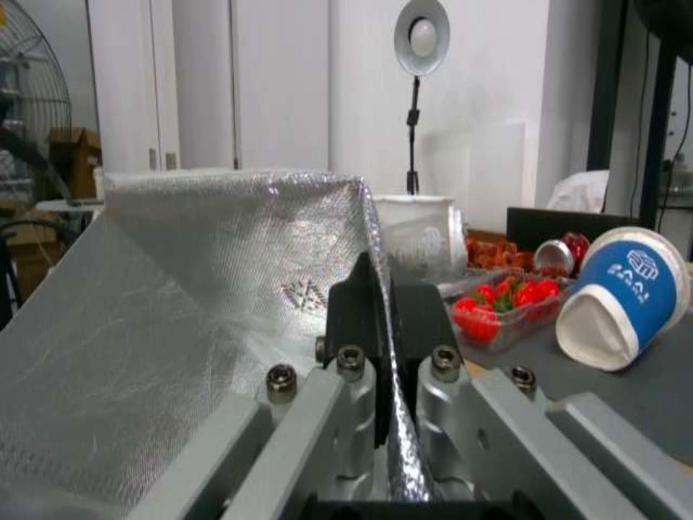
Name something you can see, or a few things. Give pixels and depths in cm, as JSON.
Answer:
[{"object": "foil wall", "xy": [216, 274], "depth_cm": 20.5}]

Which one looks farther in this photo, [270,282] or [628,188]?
[628,188]

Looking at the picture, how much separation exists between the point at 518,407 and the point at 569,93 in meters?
1.044

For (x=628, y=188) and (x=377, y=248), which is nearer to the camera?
(x=377, y=248)

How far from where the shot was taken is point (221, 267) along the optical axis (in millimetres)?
202

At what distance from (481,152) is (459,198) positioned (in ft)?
0.471

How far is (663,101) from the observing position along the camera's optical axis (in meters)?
1.076

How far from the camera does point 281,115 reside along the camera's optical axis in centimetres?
129.3

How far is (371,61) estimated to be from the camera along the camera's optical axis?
1.305 m

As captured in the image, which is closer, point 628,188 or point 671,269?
point 671,269

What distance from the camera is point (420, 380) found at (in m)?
0.091

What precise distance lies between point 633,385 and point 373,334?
0.932ft

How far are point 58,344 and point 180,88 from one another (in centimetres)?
100.1

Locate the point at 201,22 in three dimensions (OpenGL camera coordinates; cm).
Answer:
(-44.2, 53.8, -104.8)

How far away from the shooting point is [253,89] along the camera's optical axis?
1.197 metres

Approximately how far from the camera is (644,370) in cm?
29.8

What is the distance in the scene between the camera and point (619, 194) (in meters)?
1.214

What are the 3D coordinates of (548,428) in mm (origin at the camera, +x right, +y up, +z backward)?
(40, -25, -69)
